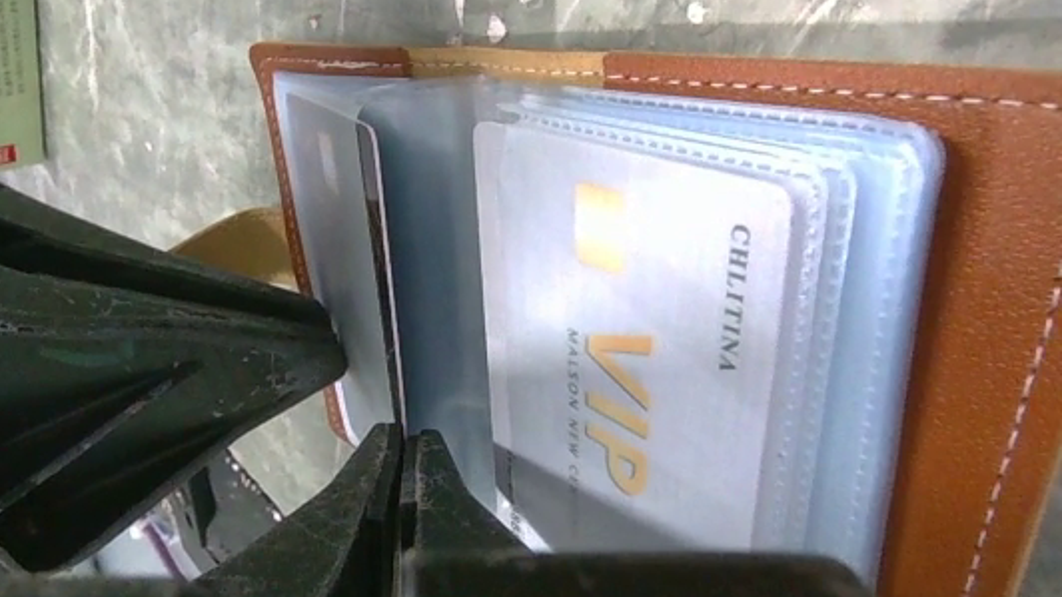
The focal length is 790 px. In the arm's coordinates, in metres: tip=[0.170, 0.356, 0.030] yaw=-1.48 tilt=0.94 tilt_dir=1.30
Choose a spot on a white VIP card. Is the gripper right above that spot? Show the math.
White VIP card: pixel (637, 276)
Spot straight below the gripper: (453, 418)
Offset right in the picture: about 0.040 m
Offset up in the picture: about 0.050 m
Picture right, in the arm's axes = (cos(yaw), sin(yaw)) = (cos(-1.48), sin(-1.48)) = (0.091, -0.996)
Picture up, in the arm's axes = (-sin(yaw), cos(yaw)) = (0.996, 0.091)
Move = offset right * picture right + offset up * picture up = 0.040 * (0.091, -0.996) + 0.050 * (0.996, 0.091) = (0.053, -0.035) m
Goal = tip + move = (0.170, 0.356) + (0.053, -0.035) = (0.223, 0.321) m
Length of the move = sqrt(0.053^2 + (-0.035)^2) = 0.064 m
Lined up (within 0.02 m)? 0.064 >= 0.02, so no
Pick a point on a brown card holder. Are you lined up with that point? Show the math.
Brown card holder: pixel (985, 396)
Spot straight below the gripper: (453, 418)
Offset right in the picture: about 0.077 m
Offset up in the picture: about 0.050 m
Picture right, in the arm's axes = (cos(yaw), sin(yaw)) = (cos(-1.48), sin(-1.48)) = (0.091, -0.996)
Picture up, in the arm's axes = (-sin(yaw), cos(yaw)) = (0.996, 0.091)
Move = offset right * picture right + offset up * picture up = 0.077 * (0.091, -0.996) + 0.050 * (0.996, 0.091) = (0.057, -0.072) m
Goal = tip + move = (0.170, 0.356) + (0.057, -0.072) = (0.227, 0.284) m
Length of the move = sqrt(0.057^2 + (-0.072)^2) = 0.092 m
Lined up (within 0.02 m)? 0.092 >= 0.02, so no
